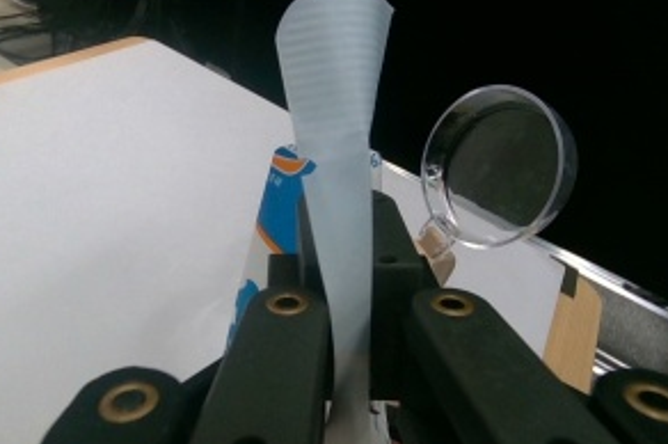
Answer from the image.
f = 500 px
Input: Judging by the image, how wide do you think the handle is? A rough figure will do. Say it as you would aloud.
Output: seventy-eight millimetres
